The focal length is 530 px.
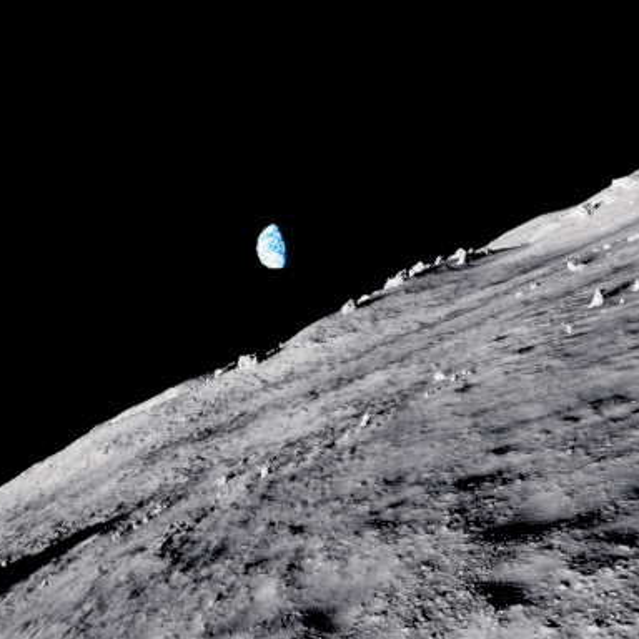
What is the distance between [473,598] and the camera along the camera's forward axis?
5196mm

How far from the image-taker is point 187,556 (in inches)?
497

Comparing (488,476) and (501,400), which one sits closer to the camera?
(488,476)

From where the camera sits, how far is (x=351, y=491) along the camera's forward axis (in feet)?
36.0

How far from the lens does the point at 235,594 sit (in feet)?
28.1

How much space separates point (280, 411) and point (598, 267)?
23340 millimetres

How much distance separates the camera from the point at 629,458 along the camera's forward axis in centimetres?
632

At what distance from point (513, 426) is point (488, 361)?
8.77 m

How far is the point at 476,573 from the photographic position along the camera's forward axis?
5597 mm

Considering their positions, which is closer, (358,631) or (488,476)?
(358,631)

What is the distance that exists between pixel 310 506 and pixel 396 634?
6.32 m

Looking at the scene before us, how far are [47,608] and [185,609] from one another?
830cm

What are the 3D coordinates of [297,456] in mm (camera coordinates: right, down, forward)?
(-717, 4723, 18654)

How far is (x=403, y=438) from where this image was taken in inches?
525

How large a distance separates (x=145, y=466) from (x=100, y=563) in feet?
104

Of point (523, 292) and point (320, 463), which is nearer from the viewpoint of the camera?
point (320, 463)

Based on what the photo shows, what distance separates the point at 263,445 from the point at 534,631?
24.0 meters

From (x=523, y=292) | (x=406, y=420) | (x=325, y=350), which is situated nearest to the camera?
(x=406, y=420)

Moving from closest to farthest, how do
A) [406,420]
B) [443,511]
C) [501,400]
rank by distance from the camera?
[443,511]
[501,400]
[406,420]

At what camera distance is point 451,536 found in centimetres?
672

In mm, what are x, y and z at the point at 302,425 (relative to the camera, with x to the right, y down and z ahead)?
(-801, 5330, 27256)

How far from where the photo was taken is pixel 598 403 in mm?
8742

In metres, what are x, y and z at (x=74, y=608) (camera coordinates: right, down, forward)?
(-5.78, 6.85, 13.33)
